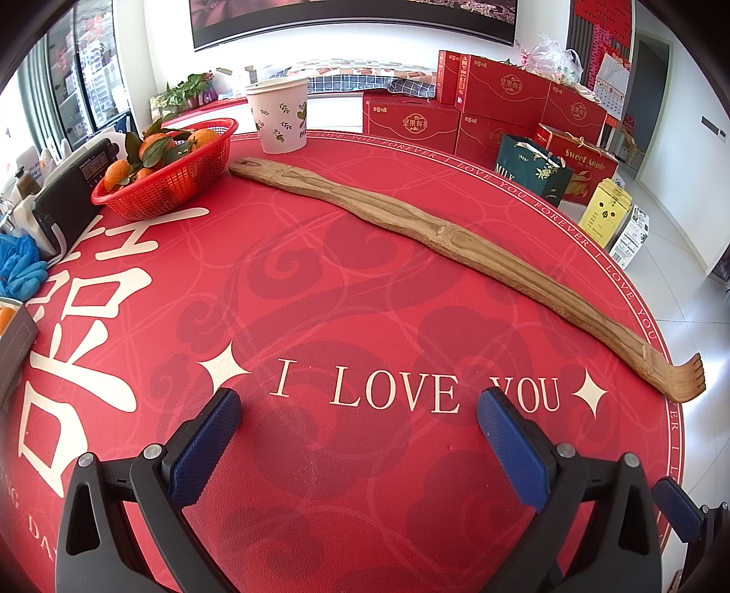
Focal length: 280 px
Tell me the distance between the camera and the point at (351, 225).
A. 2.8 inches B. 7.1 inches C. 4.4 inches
B
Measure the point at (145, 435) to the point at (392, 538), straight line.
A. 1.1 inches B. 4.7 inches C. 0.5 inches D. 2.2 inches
B
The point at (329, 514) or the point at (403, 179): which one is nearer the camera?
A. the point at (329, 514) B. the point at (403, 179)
A
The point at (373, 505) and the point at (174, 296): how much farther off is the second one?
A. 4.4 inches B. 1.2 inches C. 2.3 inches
C
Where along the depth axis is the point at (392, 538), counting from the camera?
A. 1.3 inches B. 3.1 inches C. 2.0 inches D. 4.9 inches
B
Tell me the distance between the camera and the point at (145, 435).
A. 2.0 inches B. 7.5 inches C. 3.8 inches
C
